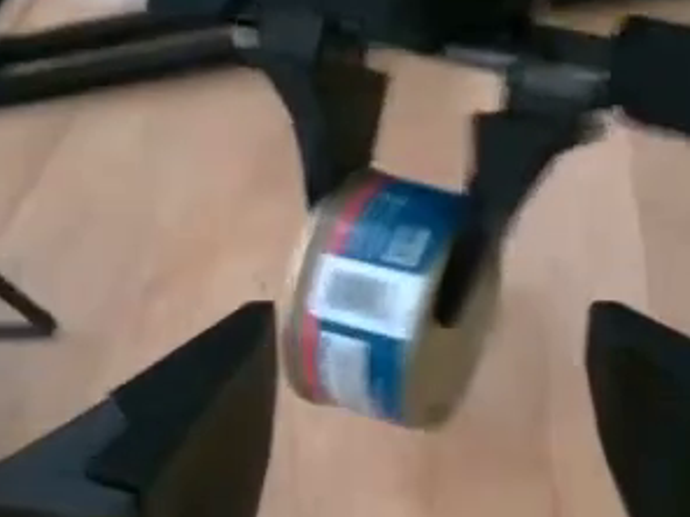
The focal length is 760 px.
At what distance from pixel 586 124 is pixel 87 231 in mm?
381

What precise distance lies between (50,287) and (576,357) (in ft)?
1.05

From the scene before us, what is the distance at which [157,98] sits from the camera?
56.2 cm

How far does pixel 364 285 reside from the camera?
221mm

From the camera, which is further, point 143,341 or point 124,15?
point 124,15

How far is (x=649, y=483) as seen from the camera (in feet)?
0.29

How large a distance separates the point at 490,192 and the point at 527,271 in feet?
0.54

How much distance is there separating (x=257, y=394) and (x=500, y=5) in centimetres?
15.5

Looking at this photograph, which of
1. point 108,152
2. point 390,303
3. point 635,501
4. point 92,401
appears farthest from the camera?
point 108,152

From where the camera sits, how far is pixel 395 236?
0.22 metres

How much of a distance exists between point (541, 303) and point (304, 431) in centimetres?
12.8

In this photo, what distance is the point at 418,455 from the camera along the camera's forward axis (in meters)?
0.34

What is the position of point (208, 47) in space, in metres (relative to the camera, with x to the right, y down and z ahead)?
(-0.101, -0.156, 0.552)

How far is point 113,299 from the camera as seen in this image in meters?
0.45

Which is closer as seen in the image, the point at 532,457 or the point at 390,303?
the point at 390,303

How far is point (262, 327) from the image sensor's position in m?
0.10

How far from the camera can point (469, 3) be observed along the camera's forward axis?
206mm

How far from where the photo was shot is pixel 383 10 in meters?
0.21

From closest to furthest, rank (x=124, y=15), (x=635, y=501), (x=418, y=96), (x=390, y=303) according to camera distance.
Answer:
(x=635, y=501), (x=390, y=303), (x=418, y=96), (x=124, y=15)

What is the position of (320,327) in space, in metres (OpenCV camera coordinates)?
(-0.007, 0.020, 0.227)

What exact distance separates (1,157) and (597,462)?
486 mm

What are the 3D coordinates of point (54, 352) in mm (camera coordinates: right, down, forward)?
(-168, 54, 444)

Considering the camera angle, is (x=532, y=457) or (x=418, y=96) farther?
(x=418, y=96)
